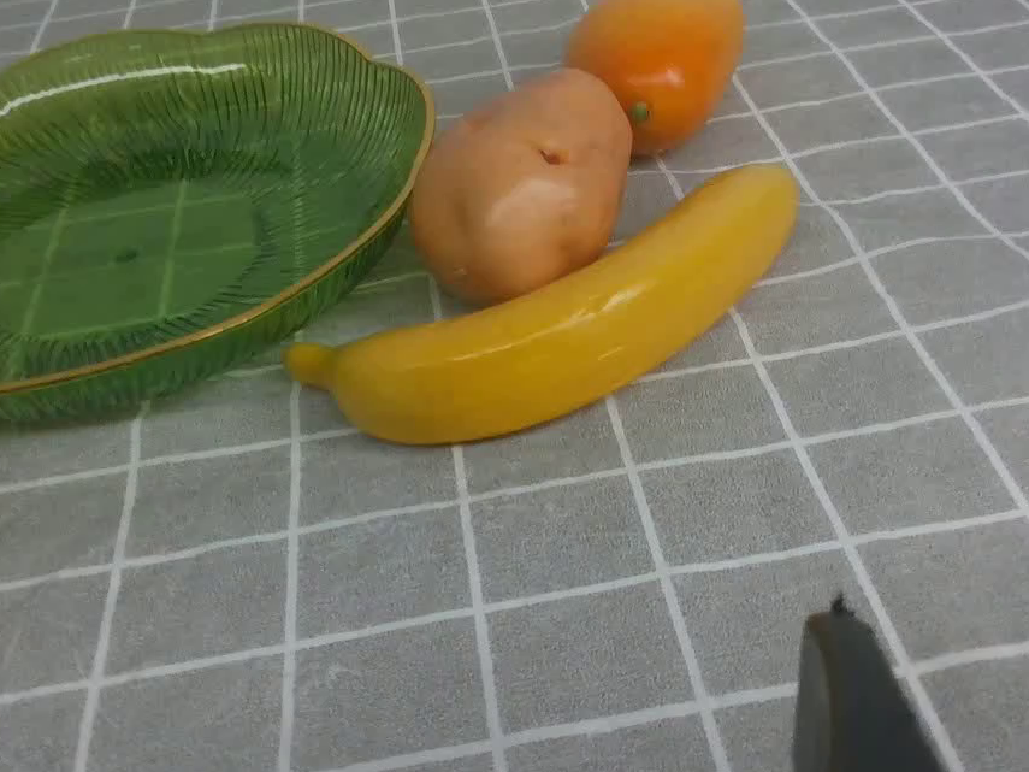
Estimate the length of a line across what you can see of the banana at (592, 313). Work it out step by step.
Physical size: about 15.3 cm
Endpoints: (345, 413), (788, 235)
Size in the image = sqrt((788 - 345)^2 + (413 - 235)^2) = 477 px
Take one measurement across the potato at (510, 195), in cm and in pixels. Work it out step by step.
Physical size: about 8.2 cm
Endpoints: (415, 242), (631, 137)
Size in the image = sqrt((631 - 415)^2 + (242 - 137)^2) = 240 px
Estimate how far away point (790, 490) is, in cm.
29.1
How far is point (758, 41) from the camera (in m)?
0.494
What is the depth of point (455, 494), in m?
0.304
